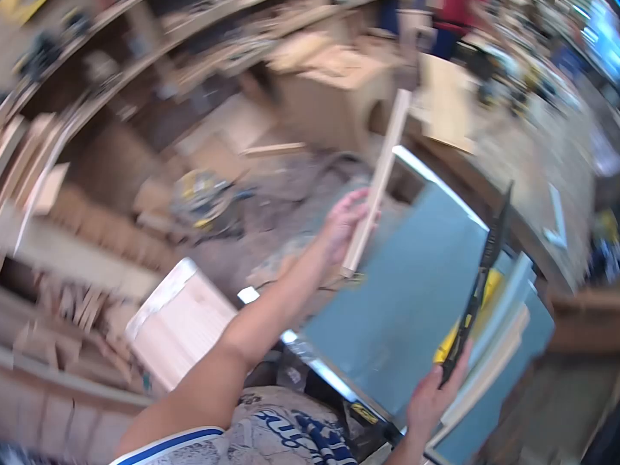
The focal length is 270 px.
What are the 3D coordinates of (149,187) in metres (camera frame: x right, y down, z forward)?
(-0.865, -0.255, 1.231)

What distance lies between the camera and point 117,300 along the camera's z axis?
1.195 m

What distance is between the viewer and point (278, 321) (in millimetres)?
401

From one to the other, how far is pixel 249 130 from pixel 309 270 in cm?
158.3

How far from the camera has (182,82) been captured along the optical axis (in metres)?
1.046

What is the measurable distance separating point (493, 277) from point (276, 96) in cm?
156.0

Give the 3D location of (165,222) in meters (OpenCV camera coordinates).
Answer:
(-0.810, -0.061, 1.328)

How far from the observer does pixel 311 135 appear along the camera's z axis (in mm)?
1630

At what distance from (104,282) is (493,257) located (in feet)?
4.962

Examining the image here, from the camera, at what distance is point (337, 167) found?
1798 mm

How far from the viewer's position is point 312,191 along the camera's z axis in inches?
67.13

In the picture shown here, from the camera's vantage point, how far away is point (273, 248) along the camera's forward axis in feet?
5.376

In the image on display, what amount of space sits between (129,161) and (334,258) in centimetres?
116.8

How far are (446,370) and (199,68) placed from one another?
4.852 feet

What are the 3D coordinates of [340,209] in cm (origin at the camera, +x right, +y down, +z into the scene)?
(5.5, -4.2, 47.7)

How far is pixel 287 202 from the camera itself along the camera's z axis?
1.683 meters

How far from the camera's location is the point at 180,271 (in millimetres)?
1103

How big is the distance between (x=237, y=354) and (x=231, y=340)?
23 millimetres
